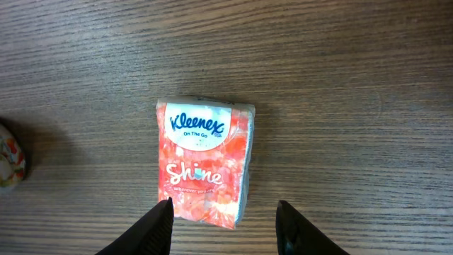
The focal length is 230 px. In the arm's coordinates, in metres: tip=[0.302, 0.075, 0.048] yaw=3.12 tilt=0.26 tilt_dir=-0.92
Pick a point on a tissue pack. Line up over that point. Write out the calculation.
Tissue pack: at (205, 162)
Spot straight below the gripper: (234, 176)
Offset right in the image ≈ -0.016 m
Offset up in the image ≈ 0.007 m
Image right, in the arm's axes = (cos(yaw), sin(yaw)) = (cos(3.12), sin(3.12)) = (-1.000, 0.022)
Image up, in the arm's axes = (-sin(yaw), cos(yaw)) = (-0.022, -1.000)
Move = offset right * image right + offset up * image up = -0.016 * (-1.000, 0.022) + 0.007 * (-0.022, -1.000) = (0.016, -0.007) m
Goal = tip + move = (0.302, 0.075) + (0.016, -0.007) = (0.318, 0.068) m
Distance to move = sqrt(0.016^2 + (-0.007)^2) = 0.017 m
Lined up before moving (within 0.02 m)? 0.017 < 0.02, so yes
